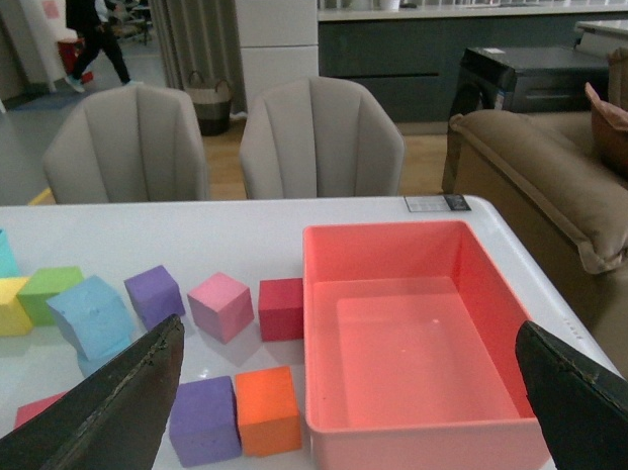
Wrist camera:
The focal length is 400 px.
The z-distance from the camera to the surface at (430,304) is 601 mm.
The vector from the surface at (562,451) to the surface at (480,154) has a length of 1580 mm.
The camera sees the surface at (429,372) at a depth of 497 mm.
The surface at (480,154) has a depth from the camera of 1511 mm.
